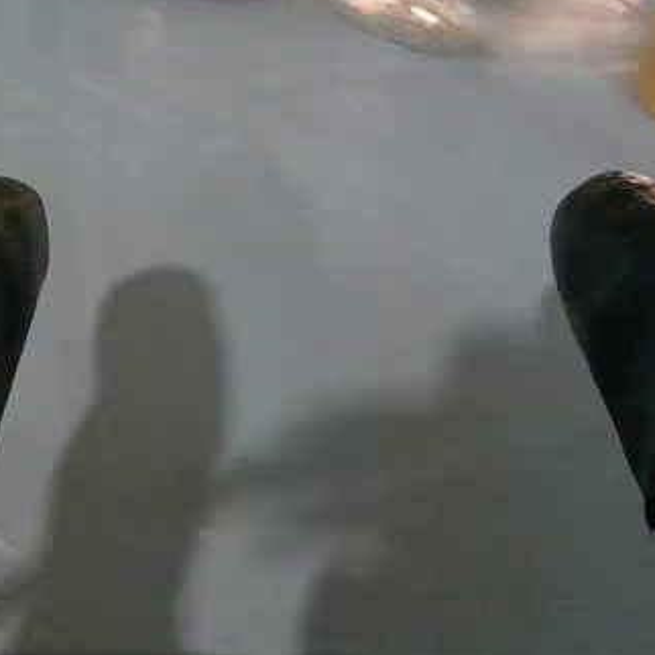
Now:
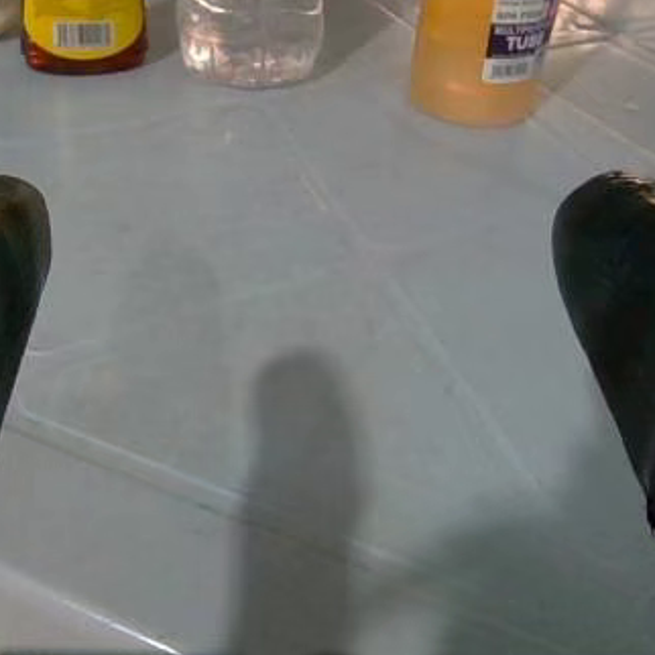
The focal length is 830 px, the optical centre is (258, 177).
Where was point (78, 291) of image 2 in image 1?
[222, 380]
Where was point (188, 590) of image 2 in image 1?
out of view
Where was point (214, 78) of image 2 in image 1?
[373, 25]
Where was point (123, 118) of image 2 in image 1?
[254, 67]
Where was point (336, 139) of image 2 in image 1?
[550, 144]
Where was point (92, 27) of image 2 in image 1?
out of view
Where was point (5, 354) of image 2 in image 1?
on the gripper
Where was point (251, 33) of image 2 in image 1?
out of view
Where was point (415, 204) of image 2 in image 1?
out of view
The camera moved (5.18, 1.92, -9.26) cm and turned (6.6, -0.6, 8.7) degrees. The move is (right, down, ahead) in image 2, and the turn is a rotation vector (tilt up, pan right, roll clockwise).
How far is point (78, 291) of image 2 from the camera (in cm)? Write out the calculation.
Match in image 1: (222, 380)
Lens distortion: small
With the camera's turn undone = (222, 380) rotated by (-6.6, 0.6, -8.7) degrees = (269, 487)
Disparity in y = 487 - 291 = 196 px
Pixels from centre = 487 - 177 = 310 px
Depth = (focal length × move down - pixels from centre × move ahead) / disparity = (830 × 1.92 - 310 × (-9.26)) / 196 = (1593.6 - (-2870.6)) / 196 = 4464.2 / 196 = 22.8 cm
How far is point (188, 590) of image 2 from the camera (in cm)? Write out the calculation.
Match in image 1: out of view, so can't triangulate
Depth ≈ 15.5 cm
